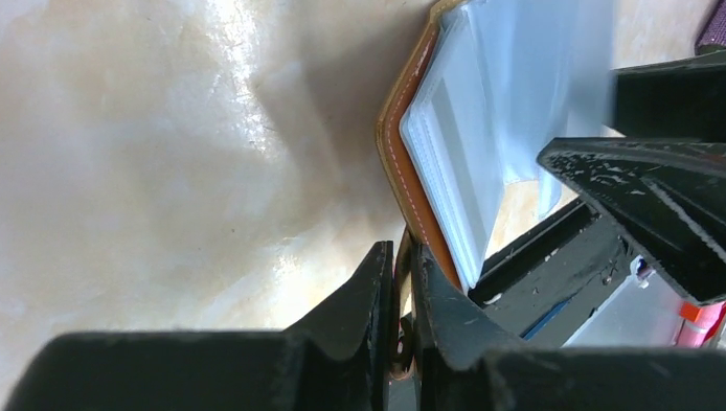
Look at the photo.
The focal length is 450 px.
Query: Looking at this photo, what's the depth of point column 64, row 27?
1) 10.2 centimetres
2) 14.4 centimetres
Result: 1
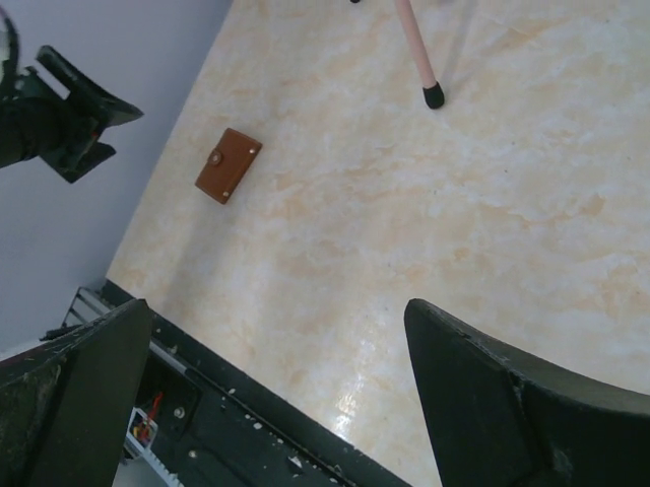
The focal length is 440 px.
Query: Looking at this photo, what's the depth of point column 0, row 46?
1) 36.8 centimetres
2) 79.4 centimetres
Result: 1
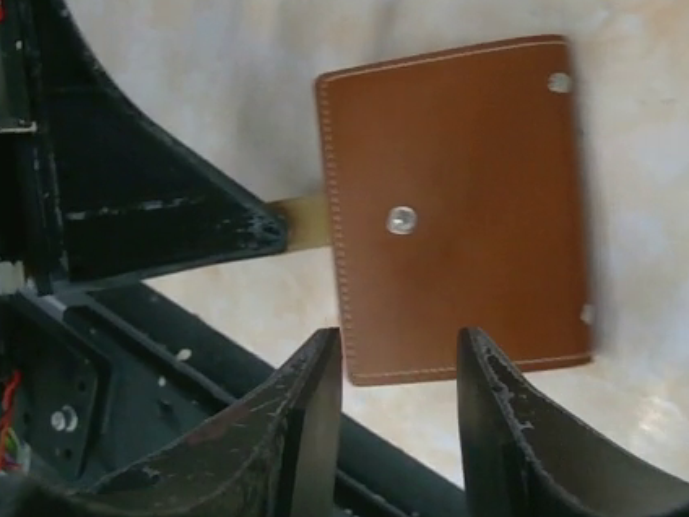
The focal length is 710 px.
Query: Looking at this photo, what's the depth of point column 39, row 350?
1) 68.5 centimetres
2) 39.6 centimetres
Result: 2
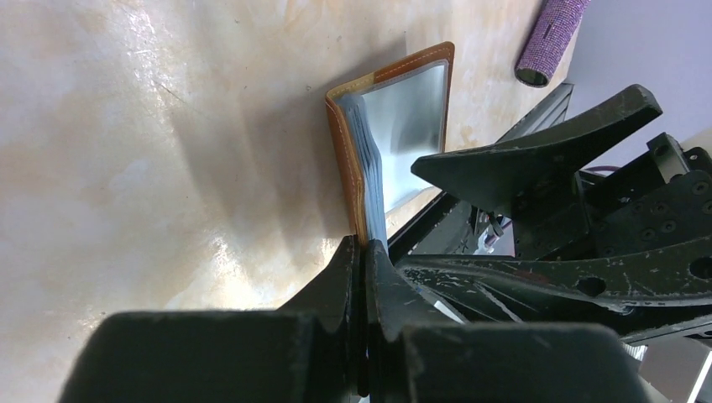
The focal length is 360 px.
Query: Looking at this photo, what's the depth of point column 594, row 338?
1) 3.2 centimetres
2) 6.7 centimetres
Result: 1
